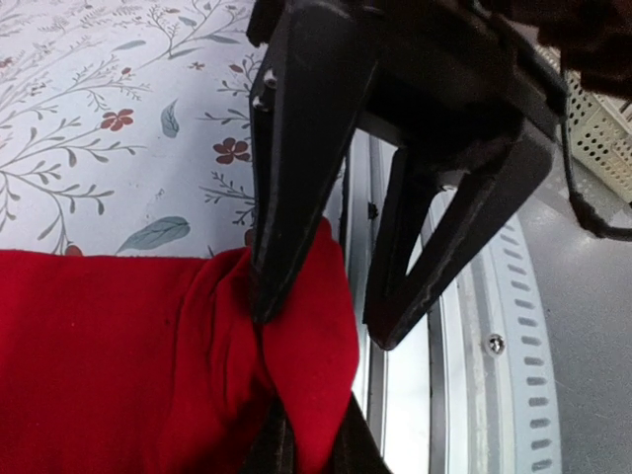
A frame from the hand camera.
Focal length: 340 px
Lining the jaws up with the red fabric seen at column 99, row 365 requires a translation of 6.5 centimeters to the left and 1.5 centimeters up.
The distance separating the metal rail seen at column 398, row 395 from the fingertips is 3.9 centimeters.
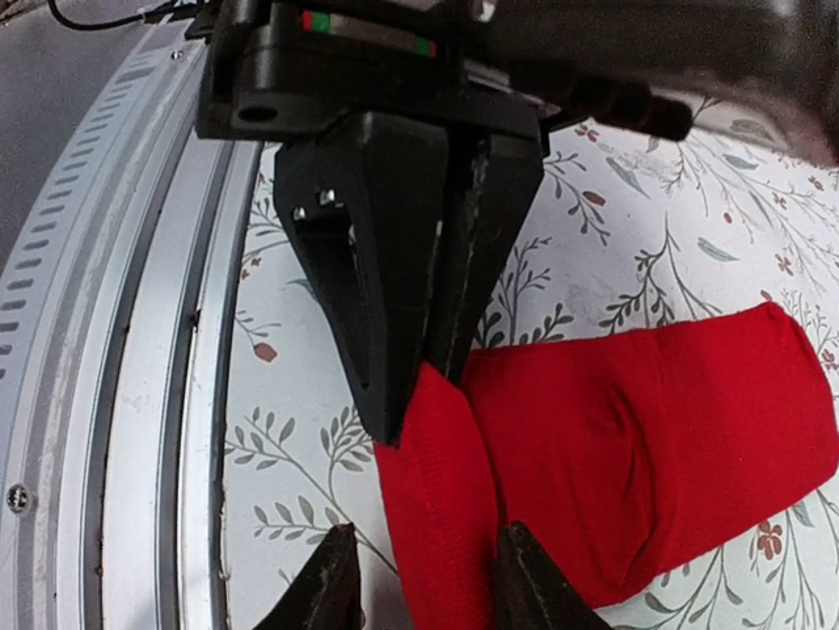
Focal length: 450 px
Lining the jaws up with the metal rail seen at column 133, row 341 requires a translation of 10.6 centimeters to the left and 1.8 centimeters up.
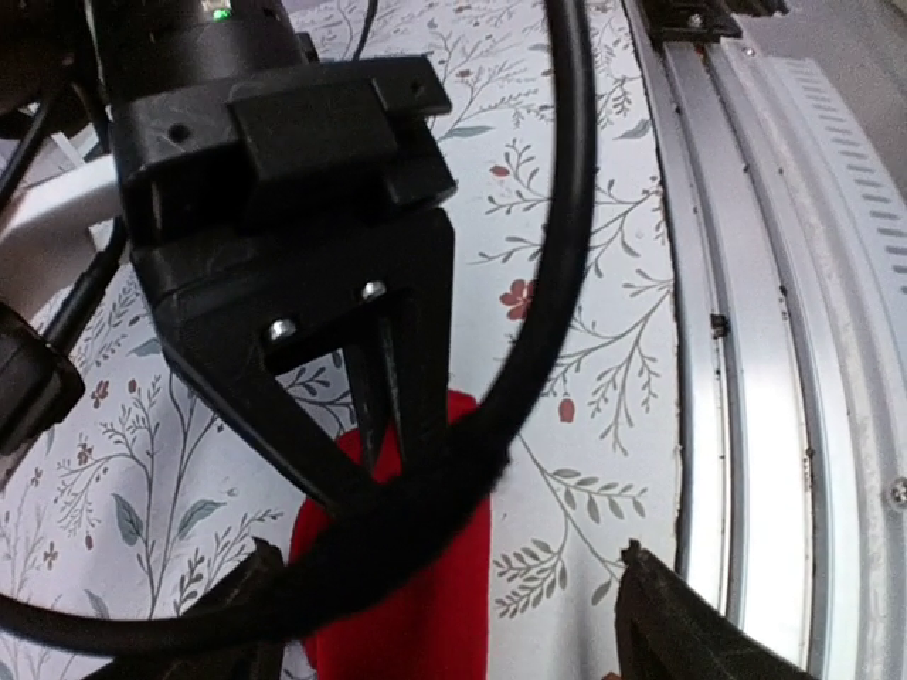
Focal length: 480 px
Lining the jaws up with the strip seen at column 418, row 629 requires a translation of 0.8 centimeters to the left and 2.2 centimeters down.
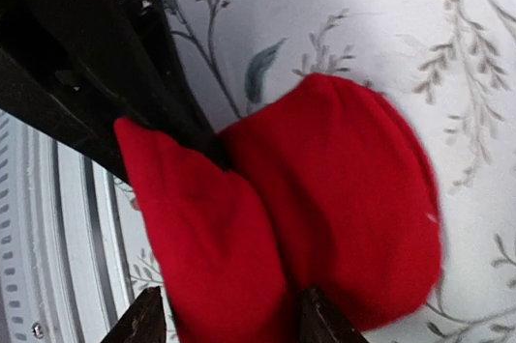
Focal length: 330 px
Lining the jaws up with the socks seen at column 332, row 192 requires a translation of 3.2 centimeters to the right and 2.7 centimeters up.
